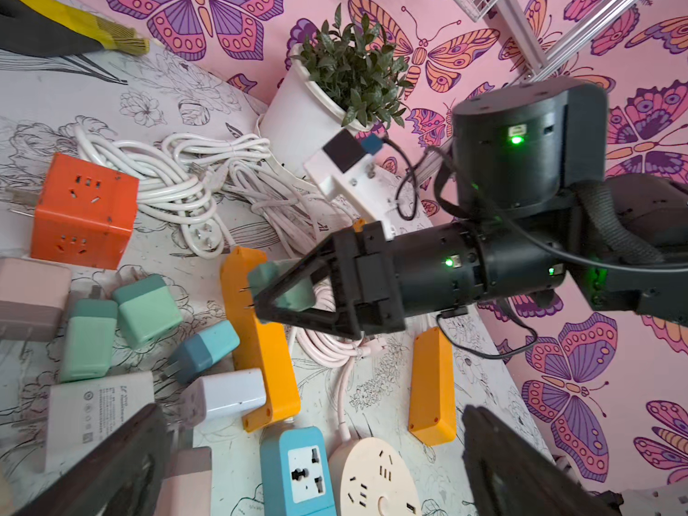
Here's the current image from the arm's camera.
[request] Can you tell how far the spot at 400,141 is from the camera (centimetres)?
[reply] 87.5 centimetres
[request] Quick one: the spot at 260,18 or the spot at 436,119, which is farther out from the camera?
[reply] The spot at 436,119
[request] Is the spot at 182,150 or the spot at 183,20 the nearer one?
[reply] The spot at 182,150
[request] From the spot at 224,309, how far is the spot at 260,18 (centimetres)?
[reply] 48.5 centimetres
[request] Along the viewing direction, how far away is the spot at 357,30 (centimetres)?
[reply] 44.1 centimetres
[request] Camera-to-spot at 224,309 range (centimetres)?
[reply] 31.0 centimetres
